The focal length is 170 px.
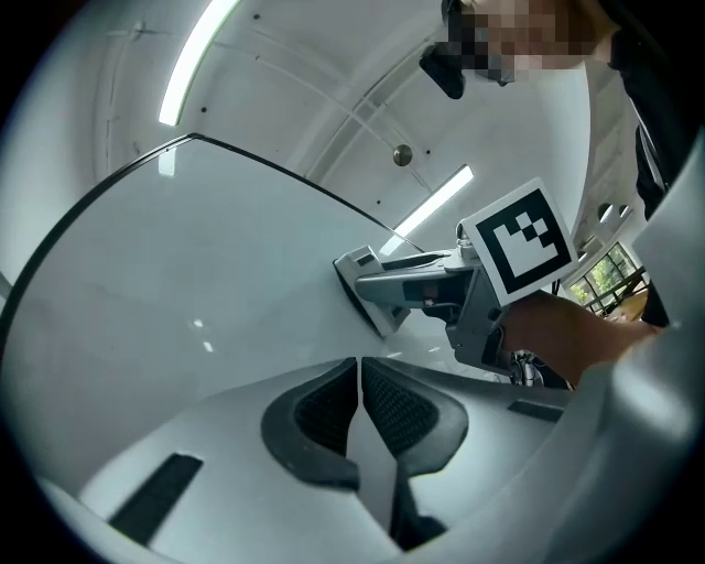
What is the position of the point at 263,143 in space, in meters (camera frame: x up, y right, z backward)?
(1.448, -0.960, -1.329)

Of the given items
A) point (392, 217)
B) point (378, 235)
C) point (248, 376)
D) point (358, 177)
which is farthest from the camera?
point (392, 217)

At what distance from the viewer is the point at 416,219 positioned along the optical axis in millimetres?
1771

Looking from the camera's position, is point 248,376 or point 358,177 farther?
point 358,177

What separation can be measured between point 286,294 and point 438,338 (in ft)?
0.98

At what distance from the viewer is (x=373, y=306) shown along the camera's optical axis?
189 millimetres

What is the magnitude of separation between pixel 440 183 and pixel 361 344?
2.94 metres

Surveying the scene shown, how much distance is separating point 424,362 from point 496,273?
19.4 centimetres

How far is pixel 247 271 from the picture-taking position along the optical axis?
5.70 inches

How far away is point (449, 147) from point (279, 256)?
2.83 m

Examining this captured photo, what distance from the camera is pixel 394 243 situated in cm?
45.4

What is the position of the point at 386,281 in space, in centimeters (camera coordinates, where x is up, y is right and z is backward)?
(-0.1, 3.1, -16.0)

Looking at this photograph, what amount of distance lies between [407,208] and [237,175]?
9.013 ft

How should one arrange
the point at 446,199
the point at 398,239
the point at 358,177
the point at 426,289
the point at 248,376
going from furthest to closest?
the point at 358,177 > the point at 446,199 > the point at 398,239 > the point at 426,289 > the point at 248,376

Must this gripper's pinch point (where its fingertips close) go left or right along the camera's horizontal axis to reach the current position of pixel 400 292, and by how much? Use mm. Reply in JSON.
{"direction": "right", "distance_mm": 35}

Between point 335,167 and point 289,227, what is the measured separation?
6.333ft

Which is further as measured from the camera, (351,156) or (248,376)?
(351,156)

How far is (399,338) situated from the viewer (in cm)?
22.9

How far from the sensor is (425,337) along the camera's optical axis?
27.6 centimetres

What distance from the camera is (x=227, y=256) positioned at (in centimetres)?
13.9

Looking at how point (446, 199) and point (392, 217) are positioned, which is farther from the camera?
point (392, 217)

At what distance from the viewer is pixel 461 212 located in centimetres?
278.8

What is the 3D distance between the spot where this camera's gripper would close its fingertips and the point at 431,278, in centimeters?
8.3

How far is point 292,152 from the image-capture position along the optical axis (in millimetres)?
1484

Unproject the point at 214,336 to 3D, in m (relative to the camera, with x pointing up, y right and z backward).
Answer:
(-0.041, -0.103, -0.097)

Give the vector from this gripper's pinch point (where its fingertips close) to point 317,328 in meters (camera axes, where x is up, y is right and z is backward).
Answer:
(0.005, -0.045, -0.050)

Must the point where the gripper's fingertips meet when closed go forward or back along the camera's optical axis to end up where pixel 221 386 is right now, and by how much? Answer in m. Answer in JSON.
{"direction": "back", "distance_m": 0.027}
